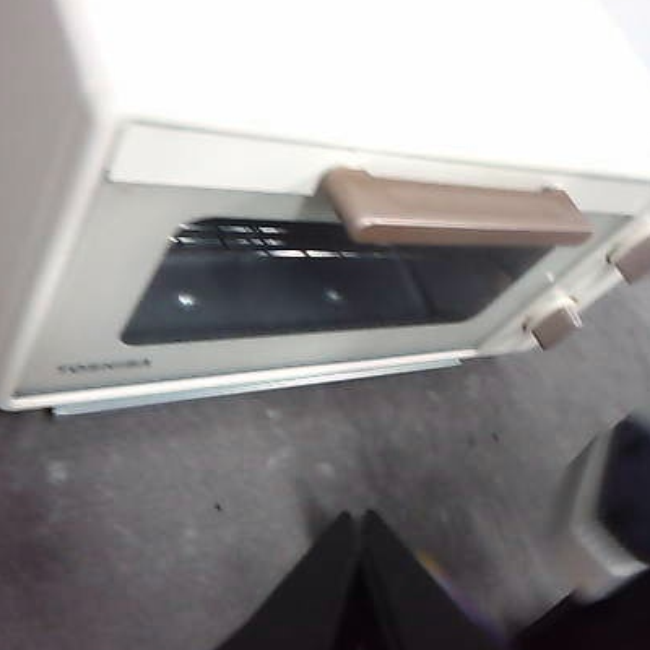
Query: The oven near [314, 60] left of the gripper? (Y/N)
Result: Y
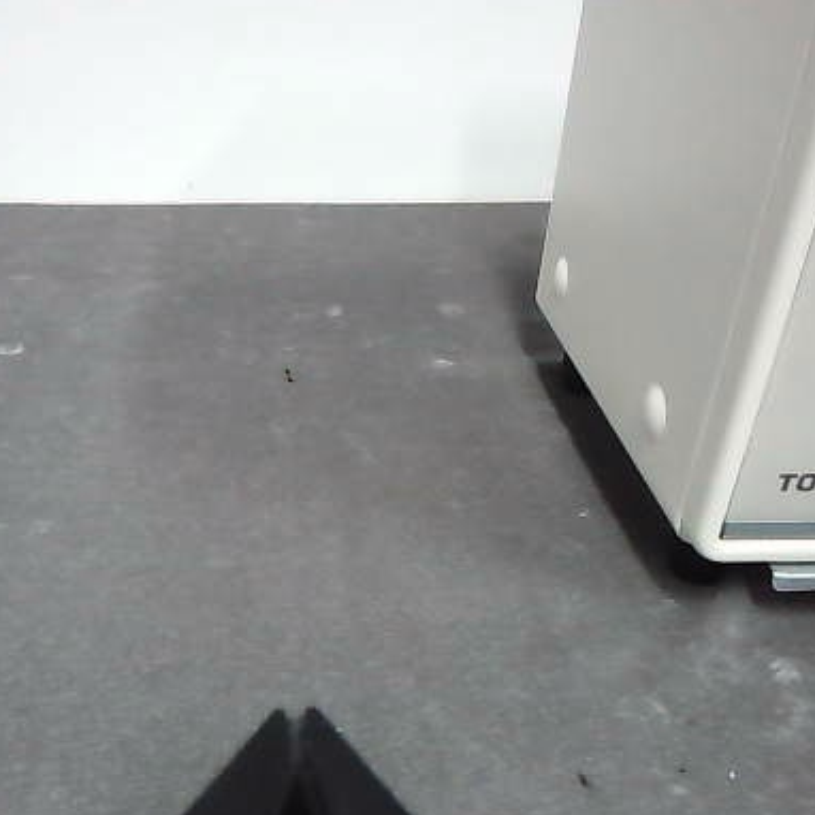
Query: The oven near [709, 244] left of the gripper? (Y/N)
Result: N
